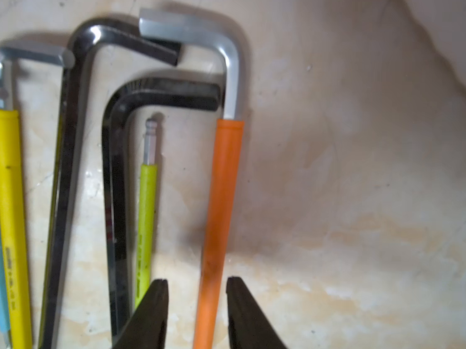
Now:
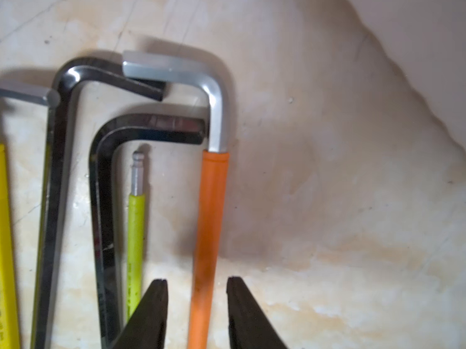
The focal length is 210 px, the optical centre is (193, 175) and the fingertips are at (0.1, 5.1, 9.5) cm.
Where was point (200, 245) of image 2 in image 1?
[211, 219]
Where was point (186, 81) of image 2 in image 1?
[202, 42]
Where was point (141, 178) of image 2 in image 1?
[153, 148]
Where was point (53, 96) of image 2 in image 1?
[68, 56]
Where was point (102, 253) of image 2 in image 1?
[113, 224]
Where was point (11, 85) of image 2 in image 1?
[27, 44]
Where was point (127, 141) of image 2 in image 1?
[141, 106]
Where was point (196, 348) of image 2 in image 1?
[203, 329]
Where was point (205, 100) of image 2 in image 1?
[221, 65]
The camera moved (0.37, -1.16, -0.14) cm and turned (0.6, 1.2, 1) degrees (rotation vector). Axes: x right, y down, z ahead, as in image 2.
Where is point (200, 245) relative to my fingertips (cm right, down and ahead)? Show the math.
Same point in image 1: (211, 219)
Lens distortion: small, but non-square pixels can throw off triangulation
Depth ≈ 10.1 cm
Right of the camera ≈ 0.3 cm
Down from the camera ≈ 3.1 cm
Offset = (right, down, depth) − fingertips = (0.3, 3.1, 10.1) − (0.1, 5.1, 9.5) = (0.2, -2.0, 0.6) cm
Between the fingers? maybe
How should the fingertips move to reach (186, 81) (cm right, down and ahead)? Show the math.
Same point in image 1: (202, 42)
Lens distortion: small
Corrected for the turn = (202, 42) rotated by (-0.6, -1.2, -1) degrees = (195, 45)
Disparity in y = 45 − 81 = -36 px
Pixels from centre = 45 − 175 = -130 px
Depth = (focal length × move down − pixels from centre × move ahead) ÷ disparity = (210 × (-1.16) − (-130) × (-0.14)) ÷ (-36) = (-243.6 − 18.2) ÷ (-36) = -261.8 ÷ (-36) = 7.3 cm
Right of the camera ≈ -0.3 cm
Down from the camera ≈ -3.1 cm
Offset = (right, down, depth) − fingertips = (-0.3, -3.1, 7.3) − (0.1, 5.1, 9.5) = (-0.4, -8.2, -2.2) cm
Between the fingers? no
